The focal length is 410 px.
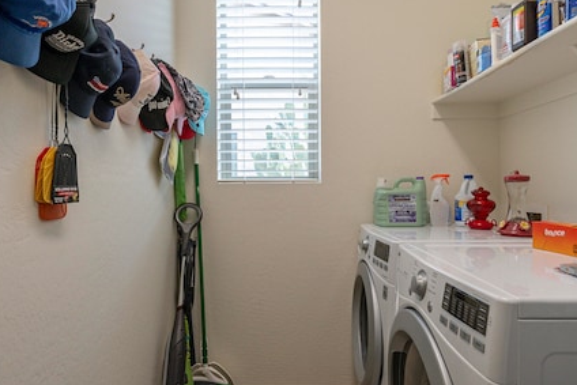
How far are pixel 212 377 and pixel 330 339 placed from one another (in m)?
0.64

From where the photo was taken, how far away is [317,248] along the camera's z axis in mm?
2203

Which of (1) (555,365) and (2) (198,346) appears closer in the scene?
(1) (555,365)

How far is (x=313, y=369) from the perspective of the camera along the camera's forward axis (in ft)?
7.27

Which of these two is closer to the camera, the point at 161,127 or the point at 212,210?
the point at 161,127

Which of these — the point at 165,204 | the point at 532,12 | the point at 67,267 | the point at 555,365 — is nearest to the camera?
the point at 555,365

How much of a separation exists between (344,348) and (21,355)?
5.54 feet

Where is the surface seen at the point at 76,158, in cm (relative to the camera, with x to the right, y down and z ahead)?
(-56, -9, 108)

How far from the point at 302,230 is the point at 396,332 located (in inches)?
41.9

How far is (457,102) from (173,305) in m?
1.83

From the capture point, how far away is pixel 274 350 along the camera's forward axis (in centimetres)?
221

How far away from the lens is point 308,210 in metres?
2.20

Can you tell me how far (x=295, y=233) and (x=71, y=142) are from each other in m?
1.34

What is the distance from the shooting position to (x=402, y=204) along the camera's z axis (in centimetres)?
206

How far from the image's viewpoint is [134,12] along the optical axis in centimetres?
156

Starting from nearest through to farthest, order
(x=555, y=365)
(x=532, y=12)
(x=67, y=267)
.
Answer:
1. (x=555, y=365)
2. (x=67, y=267)
3. (x=532, y=12)

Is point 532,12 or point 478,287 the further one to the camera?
point 532,12

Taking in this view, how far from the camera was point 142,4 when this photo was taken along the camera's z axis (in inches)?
64.8

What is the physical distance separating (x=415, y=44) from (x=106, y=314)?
1948mm

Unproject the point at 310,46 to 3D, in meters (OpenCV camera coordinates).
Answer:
(0.12, -0.80, 2.23)

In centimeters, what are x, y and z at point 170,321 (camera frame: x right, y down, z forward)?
(-59, 64, 204)

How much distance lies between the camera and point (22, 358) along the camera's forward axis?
2.78 feet

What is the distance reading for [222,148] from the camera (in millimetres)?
2225
